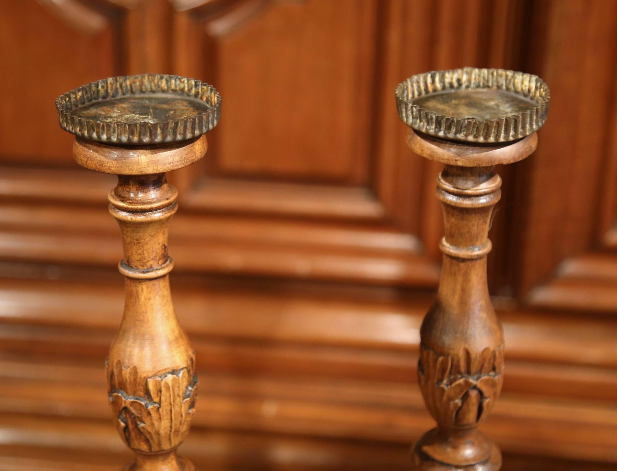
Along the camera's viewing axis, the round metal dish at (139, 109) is 0.904 m out.
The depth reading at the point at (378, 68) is 1.157 m.
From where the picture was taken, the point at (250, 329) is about 1.231 m away.
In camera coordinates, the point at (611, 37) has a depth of 1.112 m.
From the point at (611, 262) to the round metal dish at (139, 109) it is 0.500 m.
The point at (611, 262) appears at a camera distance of 1.188 m.
